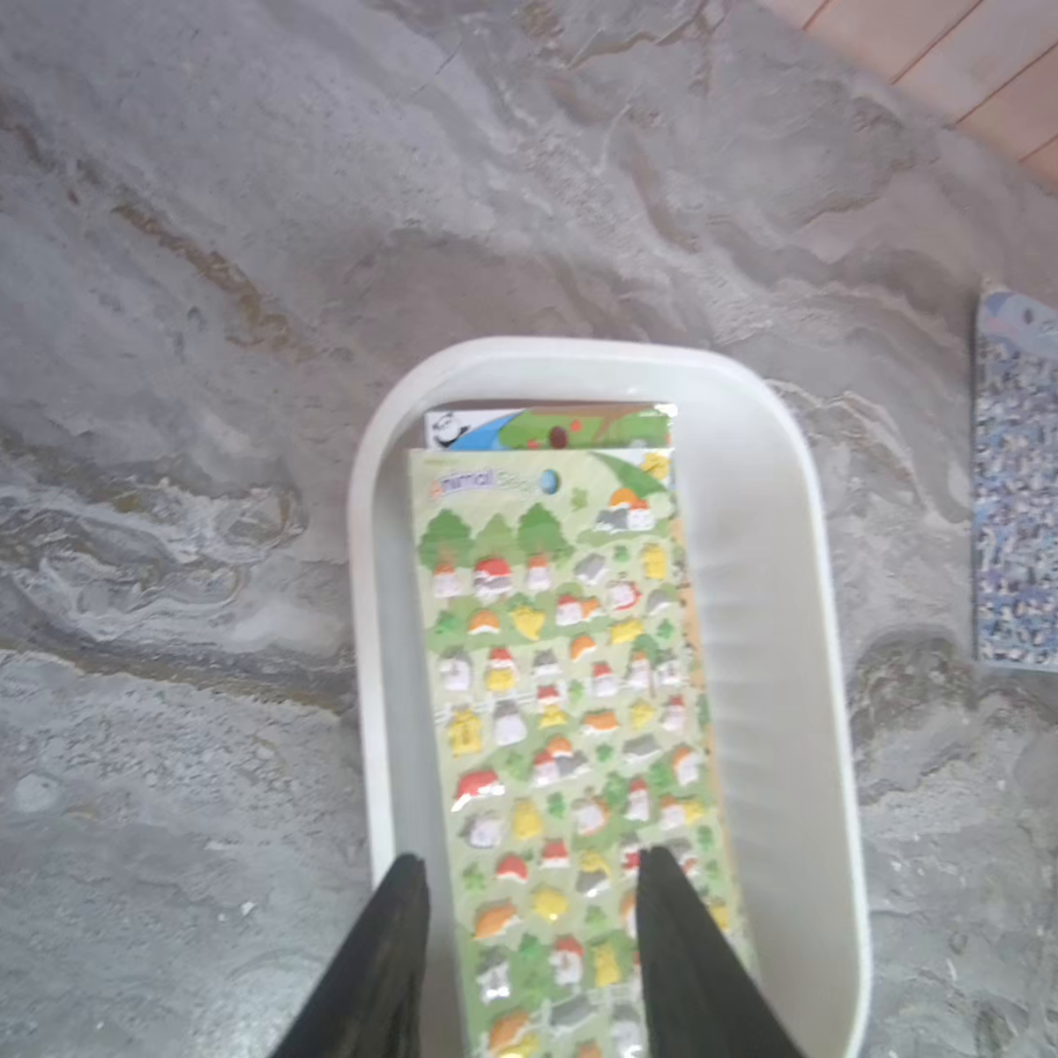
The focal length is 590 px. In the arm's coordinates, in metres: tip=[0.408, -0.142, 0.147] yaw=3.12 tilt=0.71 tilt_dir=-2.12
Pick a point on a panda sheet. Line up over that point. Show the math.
Panda sheet: at (545, 430)
Where the gripper would land: (392, 736)
Error right in the picture: about 0.040 m
Error up in the picture: about 0.096 m
Picture right, in the arm's axes = (cos(yaw), sin(yaw)) = (cos(3.12), sin(3.12)) = (-1.000, 0.022)
Picture up, in the arm's axes = (-sin(yaw), cos(yaw)) = (-0.022, -1.000)
Move = error right * picture right + error up * picture up = 0.040 * (-1.000, 0.022) + 0.096 * (-0.022, -1.000) = (-0.042, -0.095) m
Target = tip + move = (0.408, -0.142) + (-0.042, -0.095) = (0.366, -0.237) m
Distance to move = sqrt((-0.042)^2 + (-0.095)^2) = 0.104 m
Lined up to begin with (within 0.02 m)? 0.104 >= 0.02, so no
